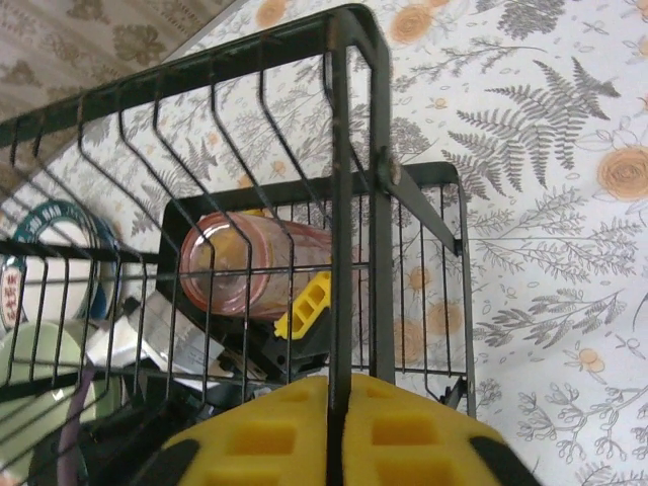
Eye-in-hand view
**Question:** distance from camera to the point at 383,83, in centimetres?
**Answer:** about 11.6 cm

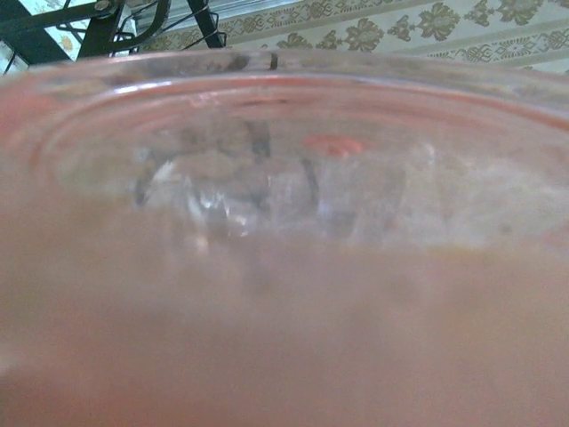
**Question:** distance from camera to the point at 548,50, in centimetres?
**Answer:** about 60.5 cm

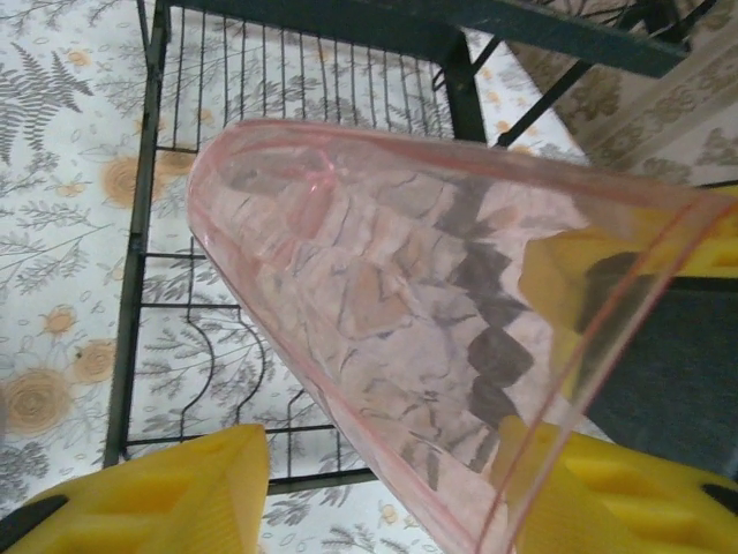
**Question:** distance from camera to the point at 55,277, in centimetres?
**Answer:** about 31.7 cm

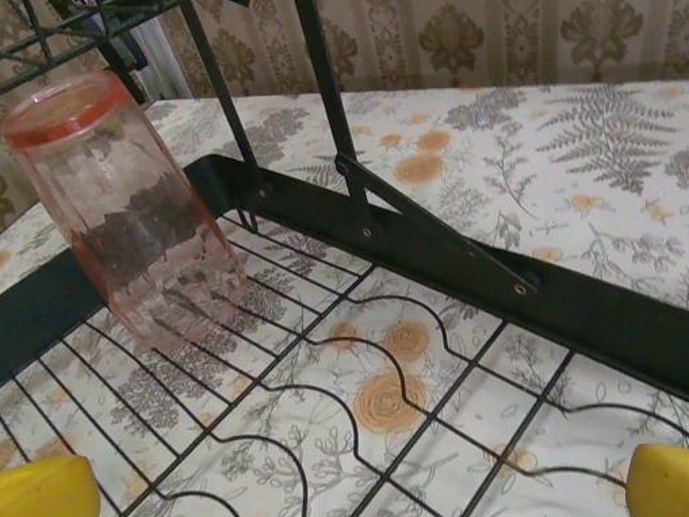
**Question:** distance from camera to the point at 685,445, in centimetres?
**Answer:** about 22.6 cm

